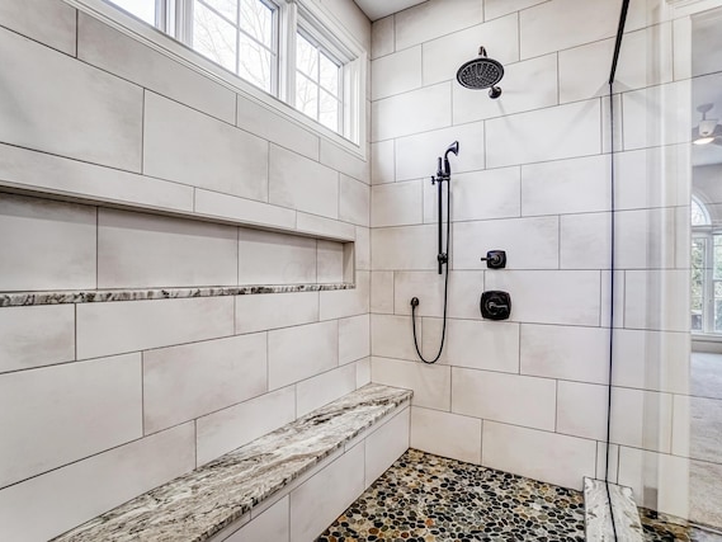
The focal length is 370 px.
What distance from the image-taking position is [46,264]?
43.7 inches

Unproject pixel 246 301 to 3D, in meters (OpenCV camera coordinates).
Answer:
(-0.53, 0.14, 1.69)

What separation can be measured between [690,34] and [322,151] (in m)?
1.72

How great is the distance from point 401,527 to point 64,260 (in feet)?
5.60

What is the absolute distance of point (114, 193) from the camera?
1.21 metres

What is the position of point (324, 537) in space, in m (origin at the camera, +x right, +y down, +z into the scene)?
(-0.16, 1.17, 1.61)

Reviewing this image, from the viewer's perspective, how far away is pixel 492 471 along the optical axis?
212cm

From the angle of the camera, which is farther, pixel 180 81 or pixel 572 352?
pixel 572 352

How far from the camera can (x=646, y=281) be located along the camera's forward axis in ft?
5.62

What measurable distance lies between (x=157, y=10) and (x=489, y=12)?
181 centimetres

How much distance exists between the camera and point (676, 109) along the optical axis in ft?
4.96

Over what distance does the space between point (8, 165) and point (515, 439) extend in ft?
8.13

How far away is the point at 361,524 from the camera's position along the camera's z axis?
1.69 m

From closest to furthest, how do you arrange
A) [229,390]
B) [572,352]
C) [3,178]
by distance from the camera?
[3,178] → [229,390] → [572,352]

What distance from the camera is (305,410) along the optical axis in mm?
2022

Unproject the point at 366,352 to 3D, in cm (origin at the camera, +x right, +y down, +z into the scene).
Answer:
(4, 56, 254)

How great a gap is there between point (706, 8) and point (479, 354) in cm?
183

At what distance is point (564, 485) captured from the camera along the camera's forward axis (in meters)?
1.96

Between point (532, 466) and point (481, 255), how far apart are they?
3.98 feet

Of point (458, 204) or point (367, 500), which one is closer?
point (367, 500)

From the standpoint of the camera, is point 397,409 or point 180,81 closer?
point 180,81

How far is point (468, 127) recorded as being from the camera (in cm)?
224

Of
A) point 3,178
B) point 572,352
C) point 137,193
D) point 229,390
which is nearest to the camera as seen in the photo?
point 3,178
